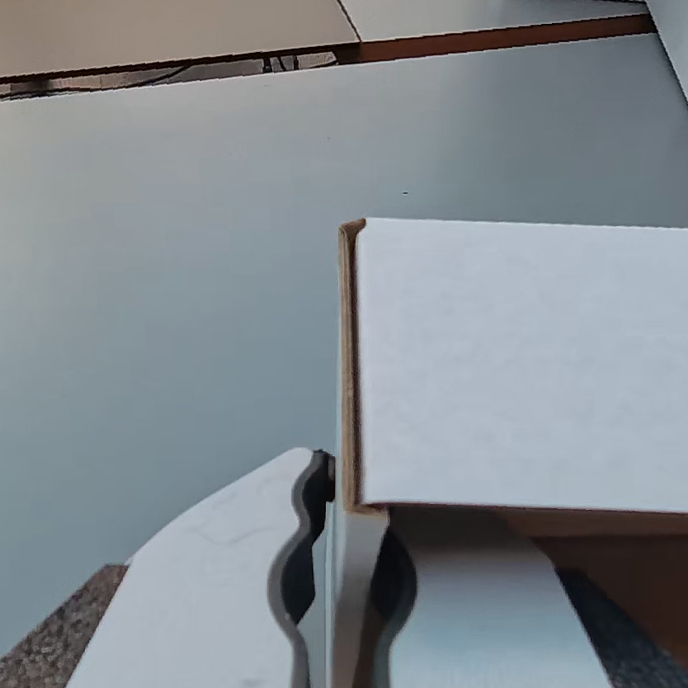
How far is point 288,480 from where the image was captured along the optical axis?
0.362 feet

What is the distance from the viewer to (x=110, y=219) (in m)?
0.280

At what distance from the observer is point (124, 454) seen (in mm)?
201

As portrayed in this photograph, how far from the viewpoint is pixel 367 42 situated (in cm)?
38.9

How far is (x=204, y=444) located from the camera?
20.5 cm

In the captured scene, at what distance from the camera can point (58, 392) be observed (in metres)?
0.218

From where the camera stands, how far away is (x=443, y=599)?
0.082 m

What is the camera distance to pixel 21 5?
0.398m

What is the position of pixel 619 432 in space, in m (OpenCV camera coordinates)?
(0.034, 0.012, 0.083)

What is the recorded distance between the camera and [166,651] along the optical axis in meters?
0.073
